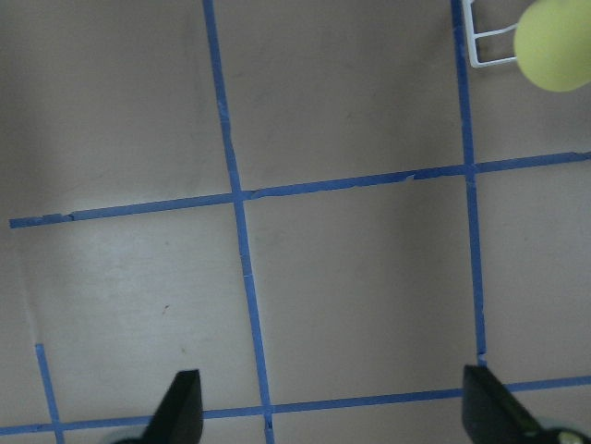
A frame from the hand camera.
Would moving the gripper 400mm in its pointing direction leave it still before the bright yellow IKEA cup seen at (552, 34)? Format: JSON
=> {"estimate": false}
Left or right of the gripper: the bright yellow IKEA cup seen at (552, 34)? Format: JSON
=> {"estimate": "right"}
